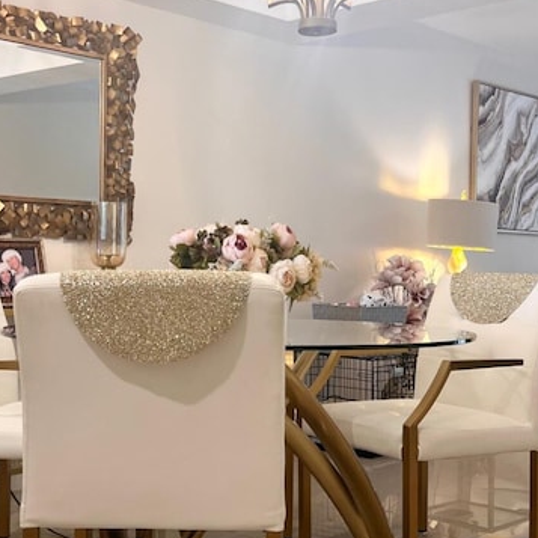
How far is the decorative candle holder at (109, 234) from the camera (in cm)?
269.7
